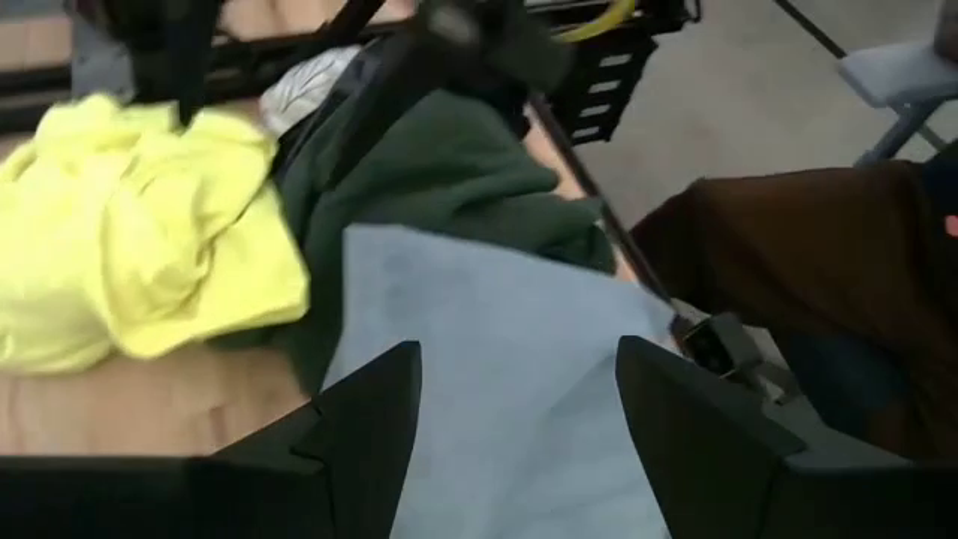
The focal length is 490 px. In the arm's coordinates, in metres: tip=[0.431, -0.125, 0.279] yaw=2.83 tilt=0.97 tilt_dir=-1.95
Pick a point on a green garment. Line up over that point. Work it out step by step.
Green garment: at (451, 180)
Going straight down, the gripper lands at: (472, 498)
Gap right in the picture ≈ -0.019 m
Gap up in the picture ≈ 0.225 m
Picture right, in the arm's axes = (cos(yaw), sin(yaw)) = (cos(2.83), sin(2.83)) = (-0.952, 0.307)
Picture up, in the arm's axes = (-sin(yaw), cos(yaw)) = (-0.307, -0.952)
Move = gap right × picture right + gap up × picture up = -0.019 × (-0.952, 0.307) + 0.225 × (-0.307, -0.952) = (-0.051, -0.220) m
Goal = tip + move = (0.431, -0.125) + (-0.051, -0.220) = (0.380, -0.345) m
Length of the move = √((-0.051)² + (-0.220)²) = 0.226 m
Lined up already (within 0.02 m)? 0.226 ≥ 0.02, so no
